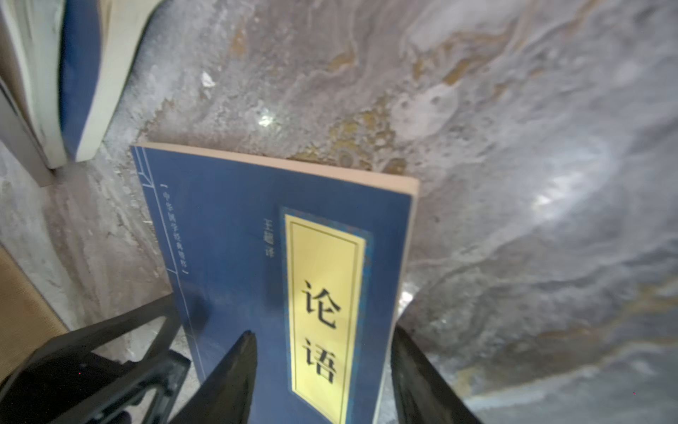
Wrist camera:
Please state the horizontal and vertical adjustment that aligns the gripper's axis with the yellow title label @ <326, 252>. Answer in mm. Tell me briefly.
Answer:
Move 1 mm to the left and 38 mm up.
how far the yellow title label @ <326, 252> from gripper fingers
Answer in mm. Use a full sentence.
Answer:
Right now, the yellow title label @ <326, 252> is 39 mm from the gripper tips.
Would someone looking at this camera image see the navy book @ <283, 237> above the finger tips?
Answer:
Yes.
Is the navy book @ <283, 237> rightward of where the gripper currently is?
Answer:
No
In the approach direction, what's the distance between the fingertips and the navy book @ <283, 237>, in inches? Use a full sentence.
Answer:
Along the gripper's pointing direction, the navy book @ <283, 237> lies ahead of the fingertips by 0.5 in.
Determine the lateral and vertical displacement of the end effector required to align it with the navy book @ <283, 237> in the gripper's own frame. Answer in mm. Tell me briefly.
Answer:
You'd move 17 mm to the left and 39 mm up.
